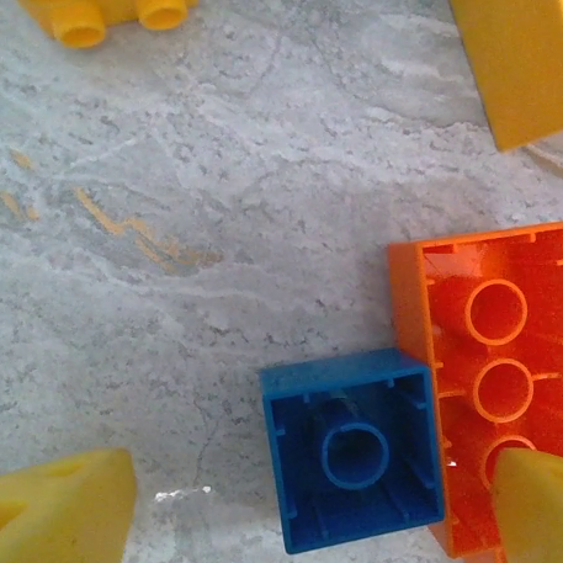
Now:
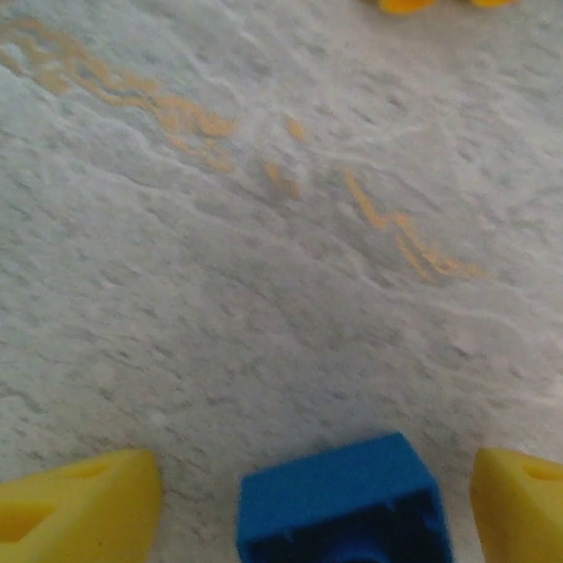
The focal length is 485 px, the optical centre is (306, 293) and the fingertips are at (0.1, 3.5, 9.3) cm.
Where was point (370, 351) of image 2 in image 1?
[132, 342]
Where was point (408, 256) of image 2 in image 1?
[149, 254]
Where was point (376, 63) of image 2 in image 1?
[84, 91]
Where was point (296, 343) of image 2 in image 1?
[62, 345]
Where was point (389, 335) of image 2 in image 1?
[147, 325]
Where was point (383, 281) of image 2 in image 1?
[131, 279]
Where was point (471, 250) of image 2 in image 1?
[206, 239]
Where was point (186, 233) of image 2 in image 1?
out of view
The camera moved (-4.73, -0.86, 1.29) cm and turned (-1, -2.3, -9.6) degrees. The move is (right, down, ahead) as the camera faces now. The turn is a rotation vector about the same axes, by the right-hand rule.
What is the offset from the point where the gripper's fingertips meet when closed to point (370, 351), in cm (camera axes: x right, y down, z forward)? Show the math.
Match in image 1: (132, 342)
Lens distortion: small
Without the rotation = (132, 342) rotated by (1, 2.3, 9.6) degrees = (149, 305)
Parallax in x = 149 - 370 = -221 px
Pixels from centre = 149 - 306 = -157 px
Depth = (focal length · move right - pixels from centre · move ahead) / parallax = (485 · (-4.73) - (-157) · 1.29) / (-221) = (-2294.05 - (-202.53)) / (-221) = -2091.52 / (-221) = 9.5 cm
Right of the camera = (x - centre x) · depth / focal length = (370 - 306) · 9.5 / 485 = 1.3 cm
Down from the camera = (y - centre y) · depth / focal length = (351 - 293) · 9.5 / 485 = 1.1 cm
Offset = (right, down, depth) - fingertips = (1.3, 1.1, 9.5) - (0.1, 3.5, 9.3) = (1.2, -2.4, 0.2) cm
Between the fingers? no
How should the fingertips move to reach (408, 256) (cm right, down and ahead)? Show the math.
Match in image 1: (149, 254)
Lens distortion: small
Without the rotation = (149, 254) rotated by (1, 2.3, 9.6) degrees = (179, 222)
Parallax in x = 179 - 408 = -229 px
Pixels from centre = 179 - 306 = -127 px
Depth = (focal length · move right - pixels from centre · move ahead) / parallax = (485 · (-4.73) - (-127) · 1.29) / (-229) = (-2294.05 - (-163.83)) / (-229) = -2130.22 / (-229) = 9.3 cm
Right of the camera = (x - centre x) · depth / focal length = (408 - 306) · 9.3 / 485 = 2.0 cm
Down from the camera = (y - centre y) · depth / focal length = (256 - 293) · 9.3 / 485 = -0.7 cm
Offset = (right, down, depth) - fingertips = (2.0, -0.7, 9.3) - (0.1, 3.5, 9.3) = (1.9, -4.2, 0.0) cm
Between the fingers? no
